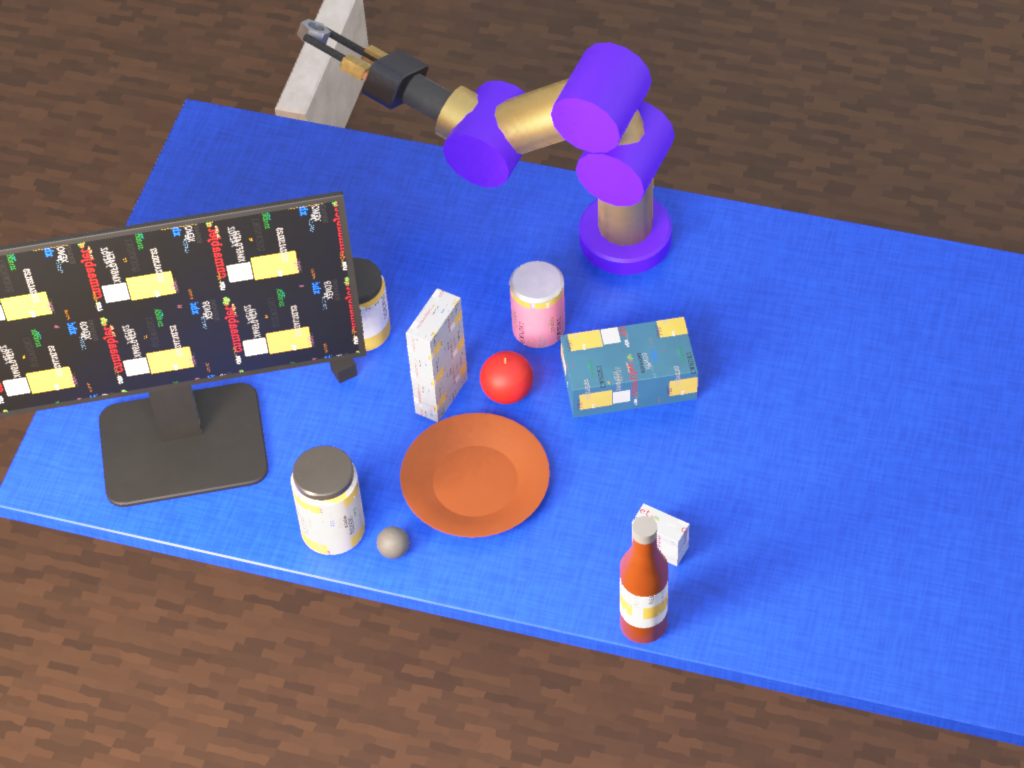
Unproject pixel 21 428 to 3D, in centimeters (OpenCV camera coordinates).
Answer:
(-90.0, 8.2, 438.0)

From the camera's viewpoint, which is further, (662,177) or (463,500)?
(662,177)

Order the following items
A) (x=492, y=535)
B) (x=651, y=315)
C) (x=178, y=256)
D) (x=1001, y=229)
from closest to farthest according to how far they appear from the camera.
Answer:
(x=178, y=256) → (x=492, y=535) → (x=651, y=315) → (x=1001, y=229)

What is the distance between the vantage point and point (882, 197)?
182.16 inches

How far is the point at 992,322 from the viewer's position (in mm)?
3325

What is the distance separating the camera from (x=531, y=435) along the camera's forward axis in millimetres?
3217

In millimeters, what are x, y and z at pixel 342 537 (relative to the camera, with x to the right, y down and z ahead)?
(-221, 200, 3108)

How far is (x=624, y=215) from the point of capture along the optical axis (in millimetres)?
3332

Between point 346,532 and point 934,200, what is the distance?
1.912 metres

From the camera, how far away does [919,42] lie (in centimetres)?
486.4

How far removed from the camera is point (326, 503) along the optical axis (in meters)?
3.040

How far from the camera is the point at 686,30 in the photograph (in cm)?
490.9

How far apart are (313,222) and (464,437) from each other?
0.447m

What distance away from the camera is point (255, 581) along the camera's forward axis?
416.8 cm

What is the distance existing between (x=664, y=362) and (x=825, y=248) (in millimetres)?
349

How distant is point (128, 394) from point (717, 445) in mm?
789

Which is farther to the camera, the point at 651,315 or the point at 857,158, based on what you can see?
the point at 857,158
